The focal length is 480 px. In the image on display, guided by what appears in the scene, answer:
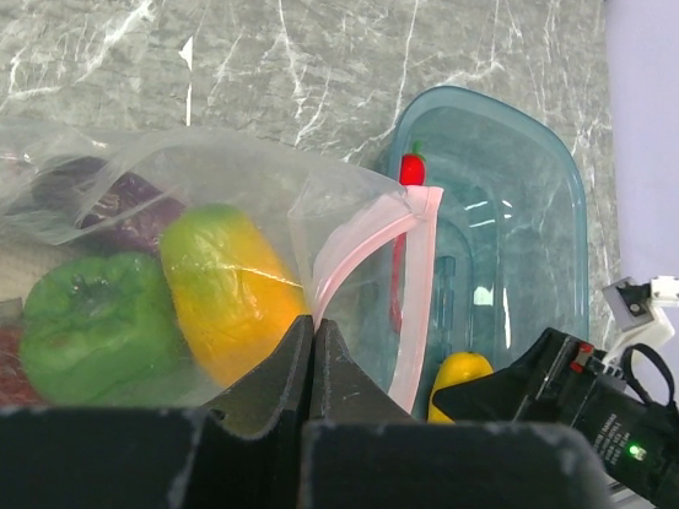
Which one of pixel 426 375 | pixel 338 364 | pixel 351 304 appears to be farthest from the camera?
pixel 426 375

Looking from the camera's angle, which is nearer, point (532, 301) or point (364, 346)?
point (364, 346)

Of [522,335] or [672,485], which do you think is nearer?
[672,485]

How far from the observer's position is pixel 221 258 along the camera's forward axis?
0.766 feet

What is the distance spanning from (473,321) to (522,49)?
346 mm

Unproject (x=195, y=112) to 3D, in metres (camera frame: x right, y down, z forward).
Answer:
(-0.108, -0.107, 0.363)

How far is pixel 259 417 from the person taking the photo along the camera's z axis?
7.4 cm

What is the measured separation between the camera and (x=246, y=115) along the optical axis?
38.5cm

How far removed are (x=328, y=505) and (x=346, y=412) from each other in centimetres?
4.9

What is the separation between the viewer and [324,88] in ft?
1.406

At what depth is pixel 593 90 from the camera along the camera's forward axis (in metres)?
0.677

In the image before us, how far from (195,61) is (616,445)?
405mm

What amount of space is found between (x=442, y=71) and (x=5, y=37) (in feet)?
1.265

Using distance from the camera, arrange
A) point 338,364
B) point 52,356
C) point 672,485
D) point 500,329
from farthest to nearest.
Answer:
point 500,329, point 672,485, point 52,356, point 338,364

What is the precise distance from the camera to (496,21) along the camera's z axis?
1.877ft

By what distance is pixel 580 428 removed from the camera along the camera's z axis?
0.329 m

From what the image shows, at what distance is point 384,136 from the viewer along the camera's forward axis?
1.507ft

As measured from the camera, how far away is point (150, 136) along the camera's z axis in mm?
341

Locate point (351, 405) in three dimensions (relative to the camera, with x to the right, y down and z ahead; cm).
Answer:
(0.2, 2.6, 8.1)

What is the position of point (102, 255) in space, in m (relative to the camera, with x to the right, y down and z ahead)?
(-0.143, 0.001, 0.288)

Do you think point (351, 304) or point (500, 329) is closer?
point (351, 304)

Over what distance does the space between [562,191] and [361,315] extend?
1.082 feet

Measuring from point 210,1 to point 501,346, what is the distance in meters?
0.428
